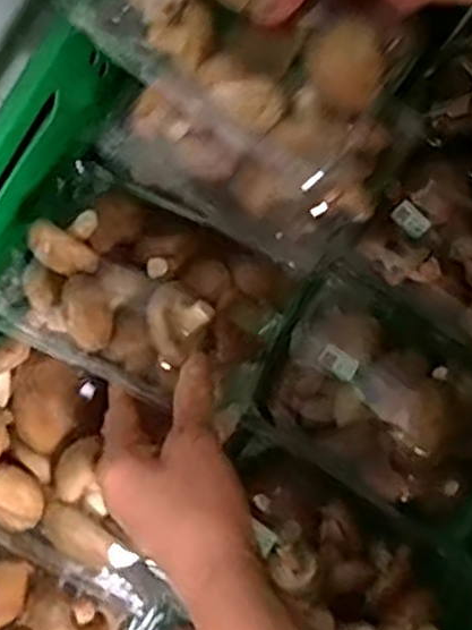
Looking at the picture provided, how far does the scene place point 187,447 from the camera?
1.349 ft

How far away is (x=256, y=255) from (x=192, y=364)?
0.089 metres

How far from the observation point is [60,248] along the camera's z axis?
1.504 feet

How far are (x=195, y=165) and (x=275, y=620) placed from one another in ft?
0.811

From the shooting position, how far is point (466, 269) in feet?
1.821

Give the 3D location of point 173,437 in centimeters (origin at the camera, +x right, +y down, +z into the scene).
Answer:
(-3.1, 5.9, 41.6)

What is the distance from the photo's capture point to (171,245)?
47.7 cm

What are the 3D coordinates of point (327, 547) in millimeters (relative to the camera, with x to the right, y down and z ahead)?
(61, 147, 550)

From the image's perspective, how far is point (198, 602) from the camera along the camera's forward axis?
0.372 metres

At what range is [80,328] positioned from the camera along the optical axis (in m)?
0.443

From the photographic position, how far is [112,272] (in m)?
0.475

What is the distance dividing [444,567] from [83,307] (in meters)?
0.293

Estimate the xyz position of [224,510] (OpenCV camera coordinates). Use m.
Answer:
(-0.005, 0.088, 0.395)

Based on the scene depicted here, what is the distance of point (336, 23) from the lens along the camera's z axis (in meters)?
0.400

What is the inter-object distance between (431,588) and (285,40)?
358 millimetres

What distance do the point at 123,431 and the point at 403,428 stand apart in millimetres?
196

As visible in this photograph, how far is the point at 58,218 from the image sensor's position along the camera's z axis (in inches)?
20.67

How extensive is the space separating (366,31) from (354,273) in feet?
0.619
